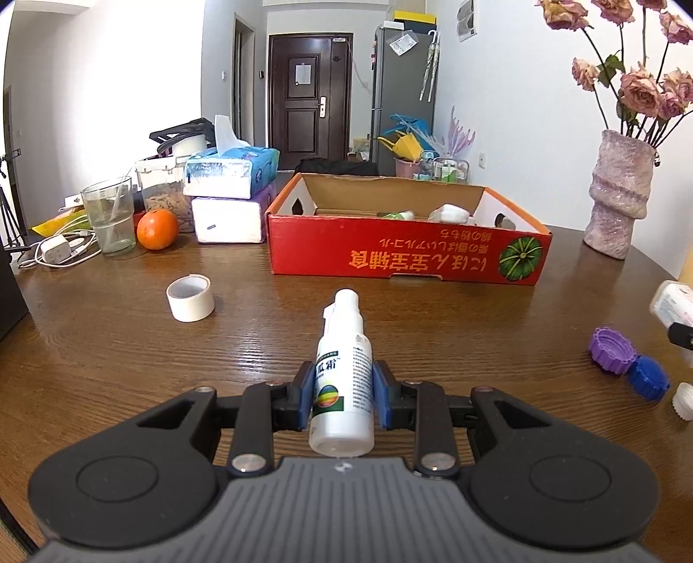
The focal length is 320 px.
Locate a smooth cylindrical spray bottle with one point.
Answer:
(341, 381)

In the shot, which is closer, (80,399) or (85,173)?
(80,399)

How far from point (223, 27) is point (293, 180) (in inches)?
119.82

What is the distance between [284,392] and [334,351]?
4.0 centimetres

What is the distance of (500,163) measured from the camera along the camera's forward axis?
145.0 centimetres

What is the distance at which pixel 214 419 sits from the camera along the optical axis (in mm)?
85

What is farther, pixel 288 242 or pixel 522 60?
pixel 522 60

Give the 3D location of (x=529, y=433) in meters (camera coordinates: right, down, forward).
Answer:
(0.045, 0.035, 0.064)

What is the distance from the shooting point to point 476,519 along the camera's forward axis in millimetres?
42

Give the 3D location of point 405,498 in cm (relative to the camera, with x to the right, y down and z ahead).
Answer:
(1.1, 3.8, 4.9)

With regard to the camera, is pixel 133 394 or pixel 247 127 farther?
pixel 247 127

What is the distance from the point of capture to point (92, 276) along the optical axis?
0.338 m

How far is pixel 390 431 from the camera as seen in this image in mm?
190

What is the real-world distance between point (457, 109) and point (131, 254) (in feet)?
7.662

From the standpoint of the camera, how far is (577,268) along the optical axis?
16.31 inches

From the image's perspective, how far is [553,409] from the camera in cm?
19.5

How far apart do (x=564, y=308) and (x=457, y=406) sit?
0.315 m

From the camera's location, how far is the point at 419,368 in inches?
9.38
